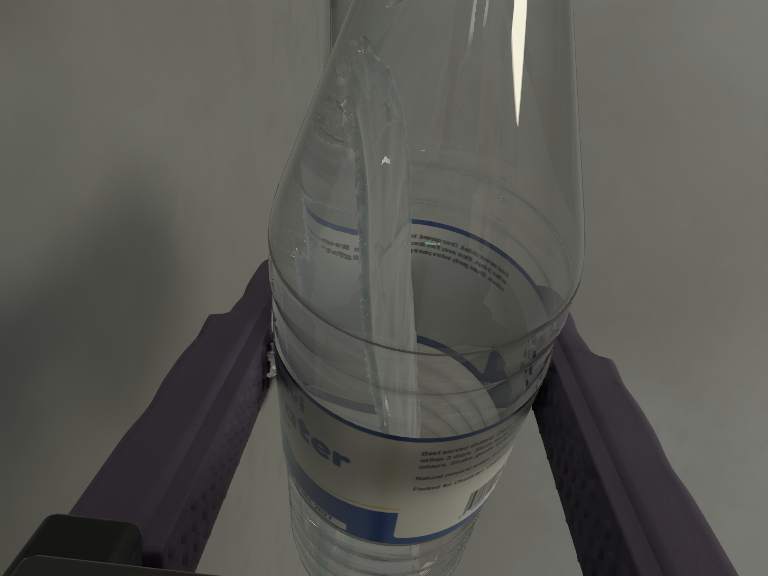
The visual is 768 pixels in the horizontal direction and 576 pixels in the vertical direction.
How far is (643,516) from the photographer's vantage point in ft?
0.283

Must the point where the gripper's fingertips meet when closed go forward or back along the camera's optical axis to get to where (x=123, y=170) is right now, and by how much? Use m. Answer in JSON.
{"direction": "forward", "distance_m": 0.044}

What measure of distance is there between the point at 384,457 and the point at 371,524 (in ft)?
0.103

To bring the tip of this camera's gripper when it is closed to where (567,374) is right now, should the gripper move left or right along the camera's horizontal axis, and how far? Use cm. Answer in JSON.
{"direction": "right", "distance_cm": 3.1}

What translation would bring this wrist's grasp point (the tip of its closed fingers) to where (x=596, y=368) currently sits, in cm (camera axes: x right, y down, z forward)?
(3.8, 1.4, -4.4)

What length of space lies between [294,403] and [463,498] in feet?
0.148

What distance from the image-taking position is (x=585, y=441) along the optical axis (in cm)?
10.3

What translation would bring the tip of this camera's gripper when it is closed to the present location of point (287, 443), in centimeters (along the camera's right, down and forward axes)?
(-3.0, 3.5, -2.6)

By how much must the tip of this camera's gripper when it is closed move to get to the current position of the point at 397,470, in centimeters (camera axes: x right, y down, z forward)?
(-0.4, 3.4, -5.1)

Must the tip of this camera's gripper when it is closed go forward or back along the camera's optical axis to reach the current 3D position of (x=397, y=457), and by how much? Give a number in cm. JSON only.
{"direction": "back", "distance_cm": 5.5}

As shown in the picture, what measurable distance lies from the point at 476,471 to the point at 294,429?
1.60 inches

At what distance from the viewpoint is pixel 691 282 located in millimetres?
536

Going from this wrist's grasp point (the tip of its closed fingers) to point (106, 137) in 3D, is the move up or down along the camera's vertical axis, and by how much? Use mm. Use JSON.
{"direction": "up", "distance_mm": 55}

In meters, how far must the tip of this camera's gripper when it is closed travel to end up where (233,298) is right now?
0.178

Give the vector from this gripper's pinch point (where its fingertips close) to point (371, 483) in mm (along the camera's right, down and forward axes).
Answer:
(-10, 38, -46)

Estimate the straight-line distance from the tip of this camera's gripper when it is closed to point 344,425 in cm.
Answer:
6.3

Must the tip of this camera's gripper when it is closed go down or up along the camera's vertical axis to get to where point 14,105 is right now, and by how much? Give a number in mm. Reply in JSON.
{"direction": "up", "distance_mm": 52}

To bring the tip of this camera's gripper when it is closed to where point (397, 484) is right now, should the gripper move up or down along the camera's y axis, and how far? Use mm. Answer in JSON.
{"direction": "down", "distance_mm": 38}

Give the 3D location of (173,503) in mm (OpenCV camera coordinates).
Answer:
(-29, 30, 81)

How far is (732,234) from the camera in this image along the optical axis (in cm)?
53.2
